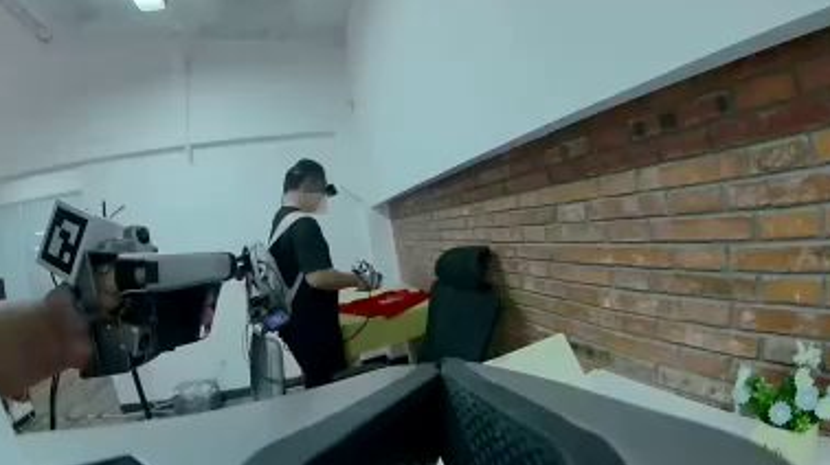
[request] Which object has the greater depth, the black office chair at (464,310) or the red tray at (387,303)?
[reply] The red tray.
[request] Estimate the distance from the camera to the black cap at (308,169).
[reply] 1.778 m.
